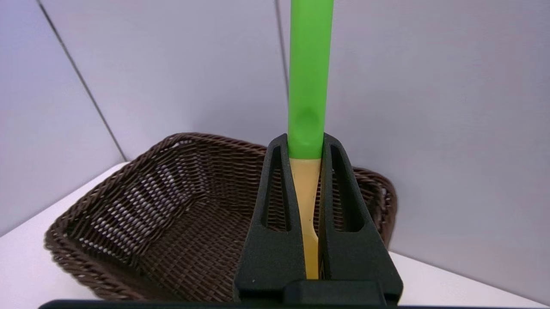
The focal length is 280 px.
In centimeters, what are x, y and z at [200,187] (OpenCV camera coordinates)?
(-11.1, 4.5, 40.1)

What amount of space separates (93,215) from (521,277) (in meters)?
0.422

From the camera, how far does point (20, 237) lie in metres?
0.413

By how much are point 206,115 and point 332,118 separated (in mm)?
176

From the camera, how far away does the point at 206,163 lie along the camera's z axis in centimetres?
38.5

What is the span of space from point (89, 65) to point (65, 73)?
0.037 meters

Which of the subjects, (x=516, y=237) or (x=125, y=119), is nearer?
(x=516, y=237)

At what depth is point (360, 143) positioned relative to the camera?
0.265 meters

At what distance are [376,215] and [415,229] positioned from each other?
82 mm

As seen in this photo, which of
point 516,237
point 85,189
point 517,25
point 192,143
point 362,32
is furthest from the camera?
point 85,189

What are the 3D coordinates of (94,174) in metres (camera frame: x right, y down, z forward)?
(-0.340, 0.033, 0.515)

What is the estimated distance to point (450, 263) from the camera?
28.6 cm

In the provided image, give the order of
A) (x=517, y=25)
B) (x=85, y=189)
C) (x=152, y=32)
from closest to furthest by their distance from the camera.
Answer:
(x=517, y=25) < (x=152, y=32) < (x=85, y=189)

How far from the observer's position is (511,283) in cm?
26.0

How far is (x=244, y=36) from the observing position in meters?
0.266

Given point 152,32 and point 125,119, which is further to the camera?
point 125,119

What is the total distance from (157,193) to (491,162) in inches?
13.89

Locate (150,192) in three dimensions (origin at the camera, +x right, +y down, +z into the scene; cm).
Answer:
(-16.0, 4.6, 35.0)

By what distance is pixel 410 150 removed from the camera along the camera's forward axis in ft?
0.790

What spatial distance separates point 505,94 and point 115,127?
57.2cm

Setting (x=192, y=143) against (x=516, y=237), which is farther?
(x=192, y=143)

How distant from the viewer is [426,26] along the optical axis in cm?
18.6

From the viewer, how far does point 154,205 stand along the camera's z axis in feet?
1.157
